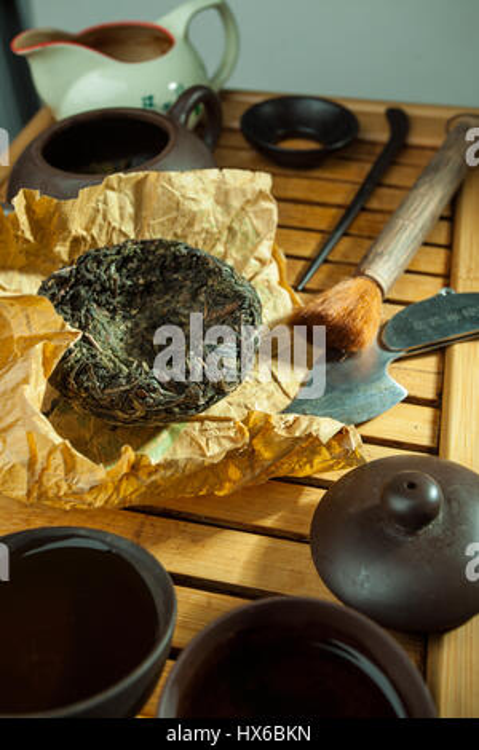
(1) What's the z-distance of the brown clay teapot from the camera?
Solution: 68.7 cm.
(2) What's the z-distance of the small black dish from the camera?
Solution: 78.1 cm.
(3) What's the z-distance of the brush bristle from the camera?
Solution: 60.9 cm.
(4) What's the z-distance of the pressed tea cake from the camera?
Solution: 60.1 cm.
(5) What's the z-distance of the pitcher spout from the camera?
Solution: 72.9 cm.
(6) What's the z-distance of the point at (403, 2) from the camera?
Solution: 85.1 cm.
